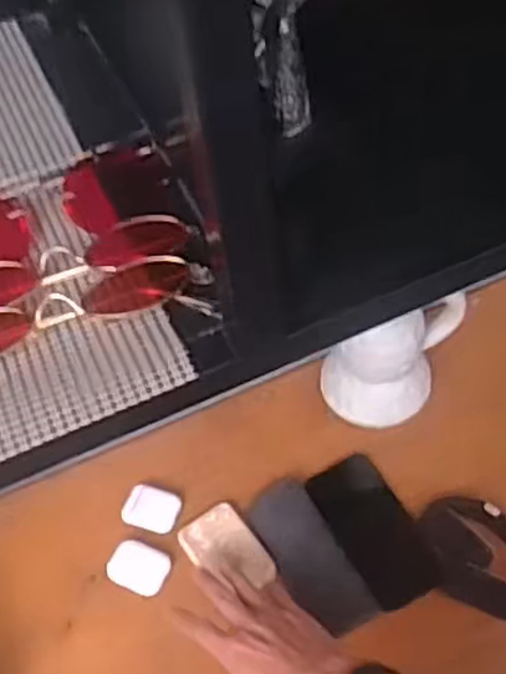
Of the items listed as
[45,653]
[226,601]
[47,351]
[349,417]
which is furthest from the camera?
[349,417]

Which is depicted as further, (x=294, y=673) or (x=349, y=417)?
(x=349, y=417)

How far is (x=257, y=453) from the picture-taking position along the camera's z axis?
2.816 ft

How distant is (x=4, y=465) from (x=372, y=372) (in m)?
0.511

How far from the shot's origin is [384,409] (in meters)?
0.819

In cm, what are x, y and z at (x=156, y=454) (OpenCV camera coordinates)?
(-10.6, 13.0, 85.6)

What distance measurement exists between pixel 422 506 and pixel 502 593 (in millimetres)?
117

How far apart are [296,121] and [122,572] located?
52.3 cm

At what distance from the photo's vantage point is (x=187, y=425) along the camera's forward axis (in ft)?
2.845

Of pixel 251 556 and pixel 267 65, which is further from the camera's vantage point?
pixel 251 556

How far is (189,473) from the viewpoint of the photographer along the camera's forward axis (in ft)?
2.797

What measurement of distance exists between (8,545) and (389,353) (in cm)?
44.5

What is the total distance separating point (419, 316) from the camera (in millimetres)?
774

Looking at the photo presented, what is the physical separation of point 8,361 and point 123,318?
5.3 cm

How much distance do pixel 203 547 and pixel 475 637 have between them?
286 mm

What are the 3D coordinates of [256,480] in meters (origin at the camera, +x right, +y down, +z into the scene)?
(0.004, 0.159, 0.849)

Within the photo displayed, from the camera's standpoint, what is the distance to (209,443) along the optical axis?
0.862m

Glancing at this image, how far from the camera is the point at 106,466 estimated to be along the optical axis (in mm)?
855

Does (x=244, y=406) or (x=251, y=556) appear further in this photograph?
(x=244, y=406)

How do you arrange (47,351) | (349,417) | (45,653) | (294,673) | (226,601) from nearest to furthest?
1. (47,351)
2. (294,673)
3. (226,601)
4. (45,653)
5. (349,417)

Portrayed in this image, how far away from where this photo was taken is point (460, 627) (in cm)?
76.2

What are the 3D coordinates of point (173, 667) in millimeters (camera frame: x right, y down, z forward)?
(-75, 310, 710)

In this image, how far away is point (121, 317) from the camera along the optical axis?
0.354 m
